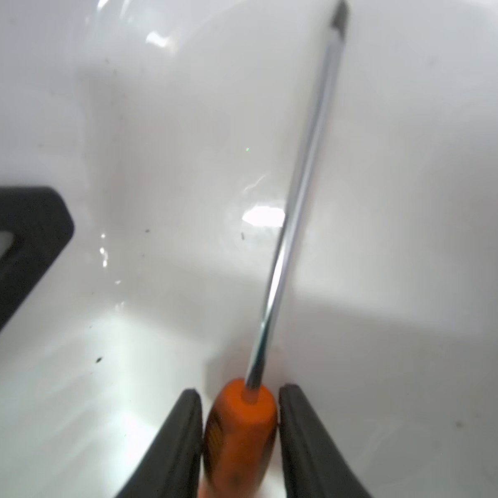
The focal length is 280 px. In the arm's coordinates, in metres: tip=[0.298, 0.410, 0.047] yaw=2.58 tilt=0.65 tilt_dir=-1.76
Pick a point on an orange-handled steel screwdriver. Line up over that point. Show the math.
Orange-handled steel screwdriver: pixel (240, 430)
Spot straight below the gripper: (241, 404)
Offset right in the picture ≈ 0.001 m
Offset up in the picture ≈ -0.007 m
Picture right, in the arm's axes = (cos(yaw), sin(yaw)) = (cos(2.58), sin(2.58)) = (-0.846, 0.533)
Picture up, in the arm's axes = (-sin(yaw), cos(yaw)) = (-0.533, -0.846)
Move = offset right × picture right + offset up × picture up = 0.001 × (-0.846, 0.533) + (-0.007) × (-0.533, -0.846) = (0.003, 0.006) m
Target = tip + move = (0.298, 0.410) + (0.003, 0.006) = (0.301, 0.416) m
Length of the move = √(0.003² + 0.006²) = 0.007 m
Lined up already (within 0.02 m)? 0.007 < 0.02, so yes
